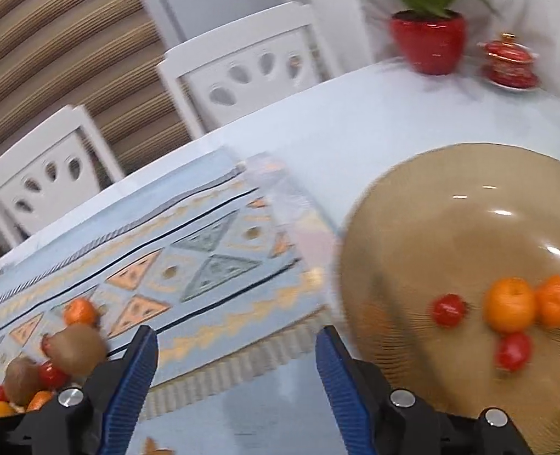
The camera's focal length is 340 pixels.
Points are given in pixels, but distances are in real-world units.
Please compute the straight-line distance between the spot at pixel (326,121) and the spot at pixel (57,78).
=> 159.5 centimeters
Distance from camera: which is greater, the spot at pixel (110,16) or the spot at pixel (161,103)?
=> The spot at pixel (161,103)
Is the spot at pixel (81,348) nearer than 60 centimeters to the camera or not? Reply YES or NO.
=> YES
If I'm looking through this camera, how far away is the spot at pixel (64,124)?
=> 63.1 centimeters
